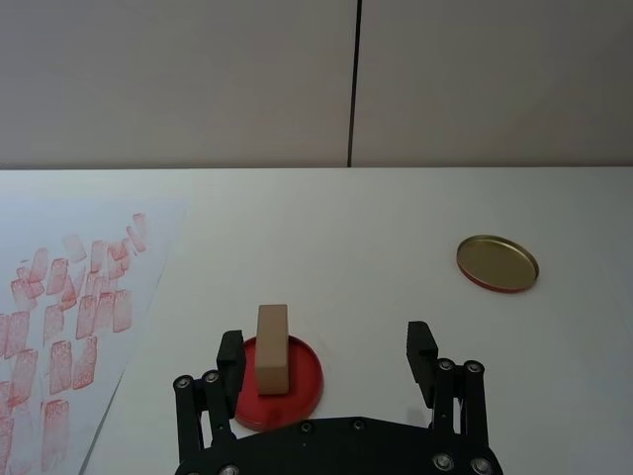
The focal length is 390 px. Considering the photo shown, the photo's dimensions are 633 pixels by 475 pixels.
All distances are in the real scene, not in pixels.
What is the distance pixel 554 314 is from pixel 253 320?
8.81 inches

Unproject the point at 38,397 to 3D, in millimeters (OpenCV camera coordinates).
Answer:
(-176, 101, 244)

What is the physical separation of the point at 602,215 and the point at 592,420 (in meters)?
0.22

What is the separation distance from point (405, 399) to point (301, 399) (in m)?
0.07

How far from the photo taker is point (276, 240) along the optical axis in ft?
1.13

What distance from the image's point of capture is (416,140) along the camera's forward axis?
41.5 cm

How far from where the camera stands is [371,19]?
1.114ft

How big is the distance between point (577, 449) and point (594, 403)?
0.118ft

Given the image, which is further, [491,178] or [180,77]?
[491,178]

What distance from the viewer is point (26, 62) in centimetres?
36.3

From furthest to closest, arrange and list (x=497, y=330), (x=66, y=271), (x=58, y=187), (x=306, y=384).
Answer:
(x=58, y=187)
(x=66, y=271)
(x=497, y=330)
(x=306, y=384)

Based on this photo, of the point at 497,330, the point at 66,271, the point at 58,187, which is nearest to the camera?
the point at 497,330

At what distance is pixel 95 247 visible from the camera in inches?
13.26

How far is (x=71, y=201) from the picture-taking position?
383 mm

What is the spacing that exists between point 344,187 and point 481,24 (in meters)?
0.19

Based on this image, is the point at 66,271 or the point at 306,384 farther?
the point at 66,271

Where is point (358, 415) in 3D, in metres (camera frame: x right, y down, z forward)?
(0.026, 0.108, 0.236)

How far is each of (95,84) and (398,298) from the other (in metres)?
0.35

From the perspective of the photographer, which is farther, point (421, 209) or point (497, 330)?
point (421, 209)

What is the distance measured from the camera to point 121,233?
0.35 metres

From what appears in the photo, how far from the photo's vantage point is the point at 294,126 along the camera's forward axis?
15.95 inches

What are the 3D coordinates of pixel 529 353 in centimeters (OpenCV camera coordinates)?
(14.6, 7.9, 26.5)

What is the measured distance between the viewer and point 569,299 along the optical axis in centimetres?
29.8
